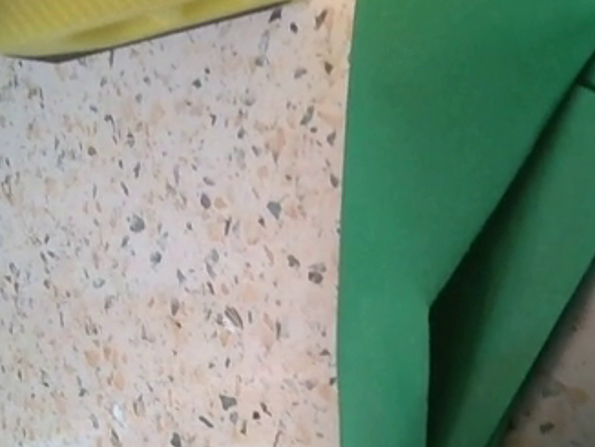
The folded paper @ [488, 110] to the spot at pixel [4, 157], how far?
130 mm
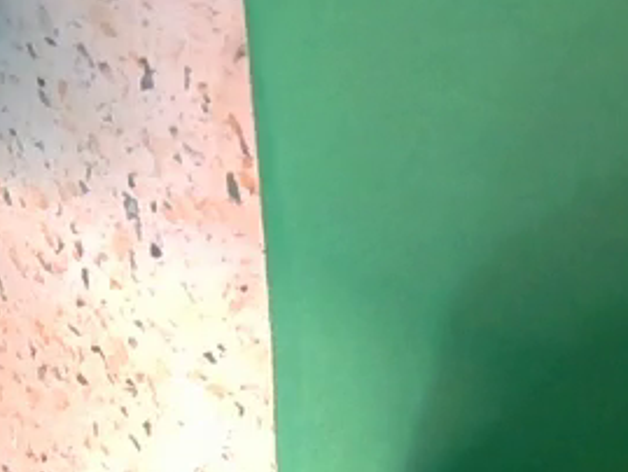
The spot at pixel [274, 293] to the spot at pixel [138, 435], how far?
44 mm
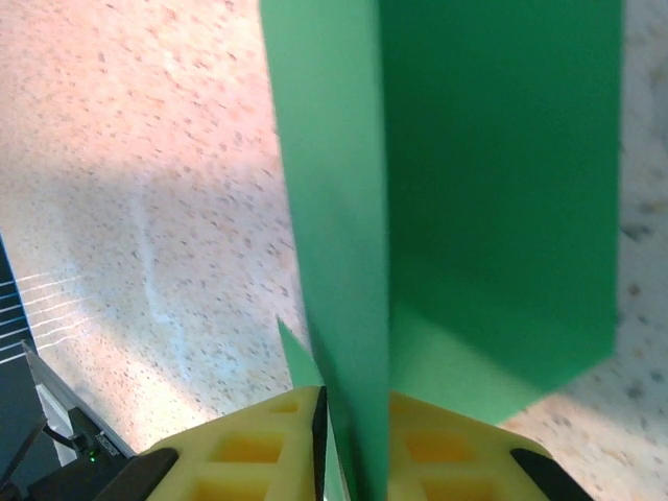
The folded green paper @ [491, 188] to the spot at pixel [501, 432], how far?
49 mm
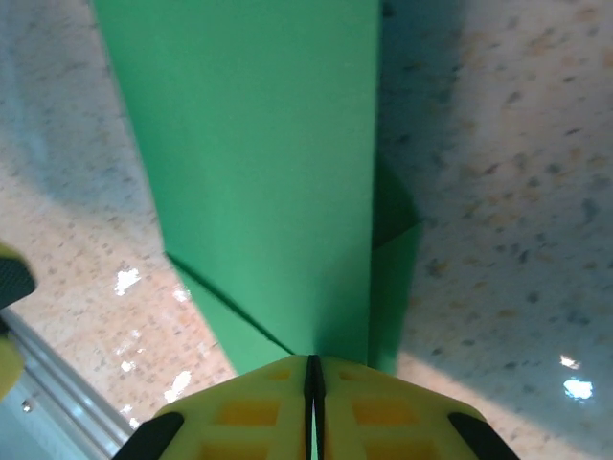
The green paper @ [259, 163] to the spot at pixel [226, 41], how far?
25 mm
